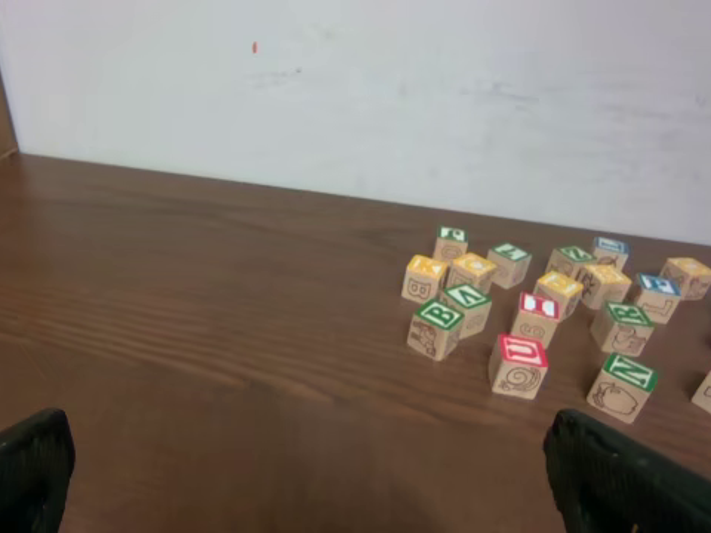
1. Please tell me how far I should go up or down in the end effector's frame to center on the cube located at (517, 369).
The gripper should go 133mm down.
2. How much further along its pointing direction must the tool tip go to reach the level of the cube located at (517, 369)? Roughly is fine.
191mm from the fingertips.
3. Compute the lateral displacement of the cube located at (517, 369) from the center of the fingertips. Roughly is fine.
Roughly 144mm right for the cube located at (517, 369).
